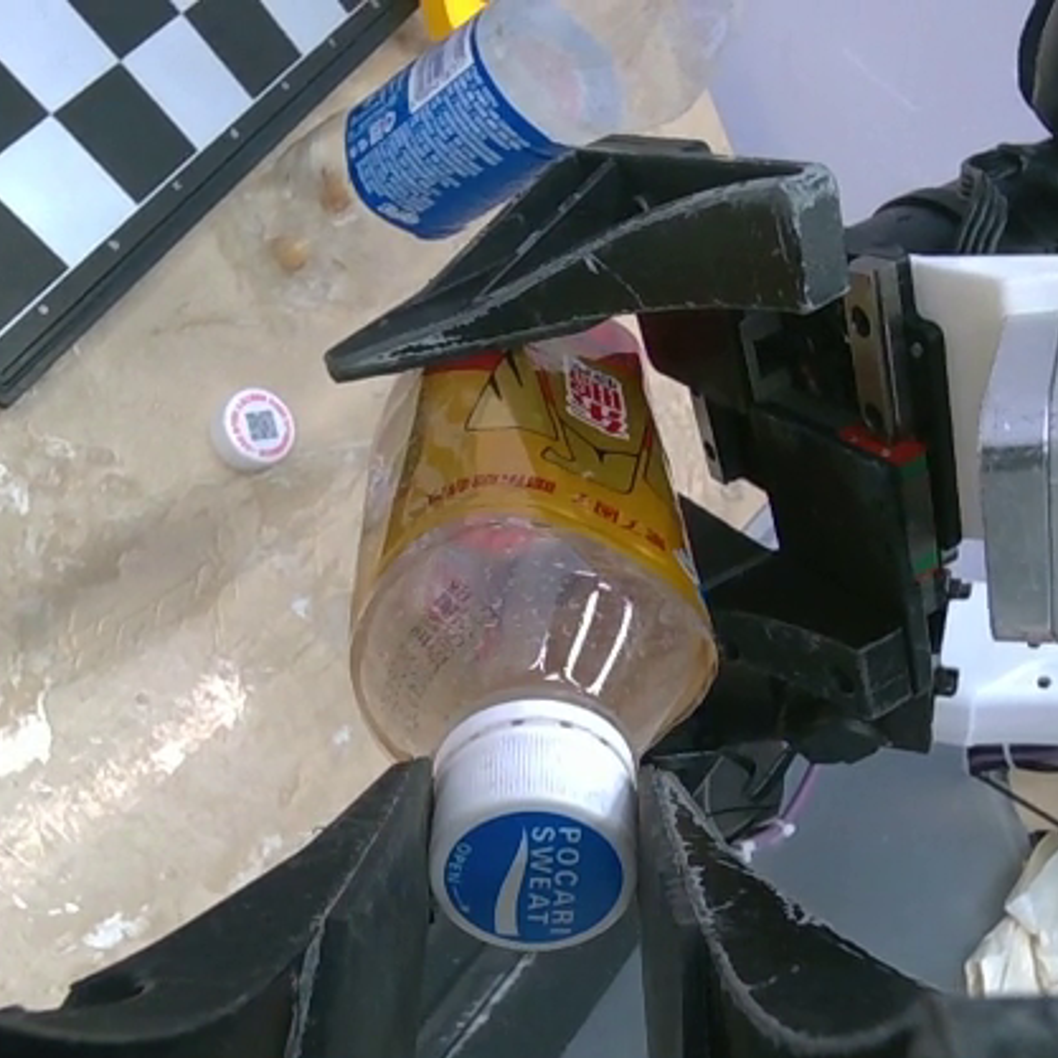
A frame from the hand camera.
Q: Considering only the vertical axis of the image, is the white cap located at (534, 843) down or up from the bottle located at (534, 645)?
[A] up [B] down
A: [B]
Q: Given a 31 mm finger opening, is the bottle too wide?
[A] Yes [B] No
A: [A]
